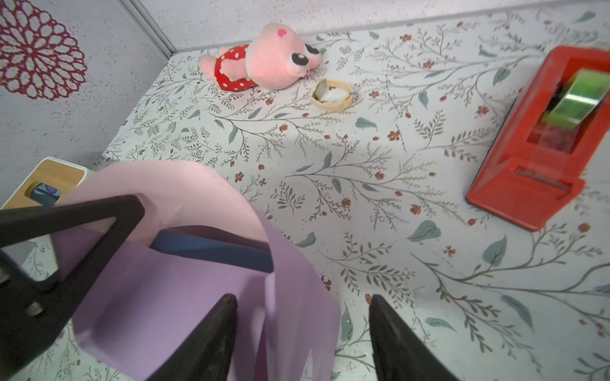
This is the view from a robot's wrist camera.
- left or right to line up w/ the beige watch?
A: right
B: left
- A: right
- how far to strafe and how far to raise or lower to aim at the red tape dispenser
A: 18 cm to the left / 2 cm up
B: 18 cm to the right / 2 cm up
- B: 18 cm to the right / 2 cm up
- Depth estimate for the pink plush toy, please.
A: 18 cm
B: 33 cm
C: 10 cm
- B: 33 cm
